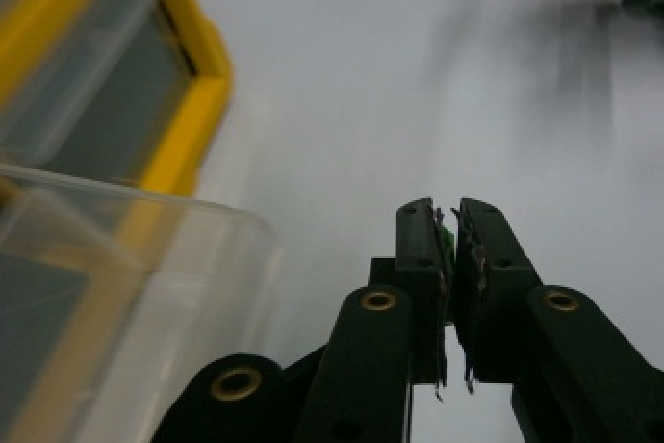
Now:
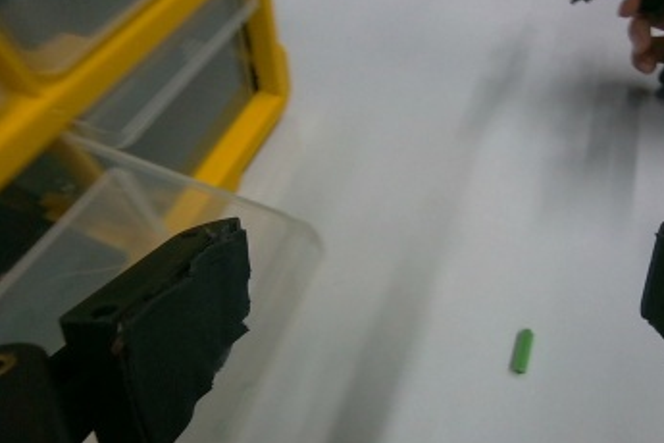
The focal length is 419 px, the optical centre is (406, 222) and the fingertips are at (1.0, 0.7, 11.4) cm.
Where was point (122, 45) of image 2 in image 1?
[6, 46]
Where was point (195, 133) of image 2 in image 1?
[134, 134]
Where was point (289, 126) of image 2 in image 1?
[240, 109]
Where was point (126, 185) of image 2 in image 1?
[54, 205]
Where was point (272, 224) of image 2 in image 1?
[232, 223]
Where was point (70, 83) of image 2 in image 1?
out of view
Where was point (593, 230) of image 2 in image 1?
[575, 164]
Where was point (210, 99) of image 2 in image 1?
[142, 93]
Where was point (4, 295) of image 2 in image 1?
out of view
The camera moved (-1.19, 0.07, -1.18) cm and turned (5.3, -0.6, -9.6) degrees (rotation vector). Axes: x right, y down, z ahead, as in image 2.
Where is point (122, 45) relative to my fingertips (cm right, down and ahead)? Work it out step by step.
In image 1: (6, 46)
Lens distortion: small
Corrected for the turn = (6, 46) rotated by (-5.3, 0.6, 9.6) degrees = (60, 31)
Parallax in x = 60 - 122 = -62 px
Pixels from centre = 60 - 406 = -346 px
Depth = (focal length × move right - pixels from centre × move ahead) / parallax = (419 × (-1.19) - (-346) × (-1.18)) / (-62) = (-498.61 - 408.28) / (-62) = -906.89 / (-62) = 14.6 cm
Right of the camera = (x - centre x) × depth / focal length = (122 - 406) × 14.6 / 419 = -9.9 cm
Down from the camera = (y - centre y) × depth / focal length = (45 - 222) × 14.6 / 419 = -6.2 cm
Offset = (right, down, depth) - fingertips = (-9.9, -6.2, 14.6) - (1.0, 0.7, 11.4) = (-10.9, -6.9, 3.2) cm
Would closing now pinch that exact spot? no
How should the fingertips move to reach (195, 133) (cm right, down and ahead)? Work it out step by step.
In image 1: (134, 134)
Lens distortion: small
Corrected for the turn = (134, 134) rotated by (-5.3, 0.6, 9.6) degrees = (160, 132)
Parallax in x = 160 - 195 = -35 px
Pixels from centre = 160 - 406 = -246 px
Depth = (focal length × move right - pixels from centre × move ahead) / parallax = (419 × (-1.19) - (-246) × (-1.18)) / (-35) = (-498.61 - 290.28) / (-35) = -788.89 / (-35) = 22.5 cm
Right of the camera = (x - centre x) × depth / focal length = (195 - 406) × 22.5 / 419 = -11.3 cm
Down from the camera = (y - centre y) × depth / focal length = (133 - 222) × 22.5 / 419 = -4.8 cm
Offset = (right, down, depth) - fingertips = (-11.3, -4.8, 22.5) - (1.0, 0.7, 11.4) = (-12.3, -5.5, 11.1) cm
Would closing now pinch that exact spot? no
